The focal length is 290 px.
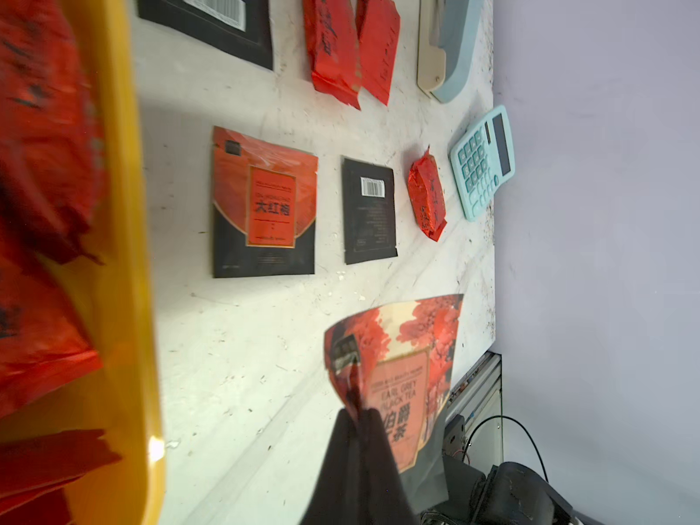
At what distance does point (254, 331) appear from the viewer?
8.32 inches

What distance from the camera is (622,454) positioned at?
0.505 metres

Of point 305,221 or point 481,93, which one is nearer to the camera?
point 305,221

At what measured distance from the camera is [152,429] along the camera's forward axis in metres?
0.110

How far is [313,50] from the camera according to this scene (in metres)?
0.219

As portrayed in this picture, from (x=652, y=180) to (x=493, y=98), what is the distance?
0.281 metres

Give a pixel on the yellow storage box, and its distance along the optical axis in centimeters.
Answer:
(131, 227), 10.3 centimeters

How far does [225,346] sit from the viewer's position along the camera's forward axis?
0.646 ft

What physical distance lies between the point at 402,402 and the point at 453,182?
15.08 inches

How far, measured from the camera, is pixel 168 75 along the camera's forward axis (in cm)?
16.7

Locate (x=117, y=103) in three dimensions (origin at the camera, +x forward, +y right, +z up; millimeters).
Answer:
(99, -76, 49)

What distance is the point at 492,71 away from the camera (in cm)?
53.3

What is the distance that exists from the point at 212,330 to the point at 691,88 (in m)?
0.654

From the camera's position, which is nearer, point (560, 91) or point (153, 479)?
point (153, 479)

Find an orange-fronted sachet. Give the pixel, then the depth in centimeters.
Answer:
(264, 204), 20.8 centimeters

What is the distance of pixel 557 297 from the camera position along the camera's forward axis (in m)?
0.534

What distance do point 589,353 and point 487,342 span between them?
17.2cm

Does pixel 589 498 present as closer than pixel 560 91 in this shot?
No

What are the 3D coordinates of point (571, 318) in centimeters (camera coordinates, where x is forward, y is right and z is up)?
(52.5, 40.7, -9.6)
